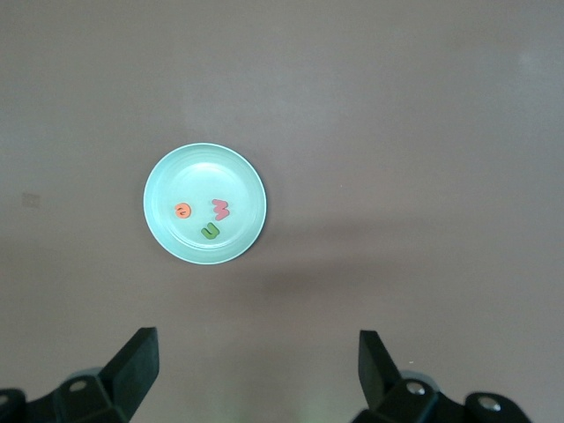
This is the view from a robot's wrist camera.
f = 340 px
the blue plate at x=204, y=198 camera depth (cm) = 56.9
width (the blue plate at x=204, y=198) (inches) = 7.8
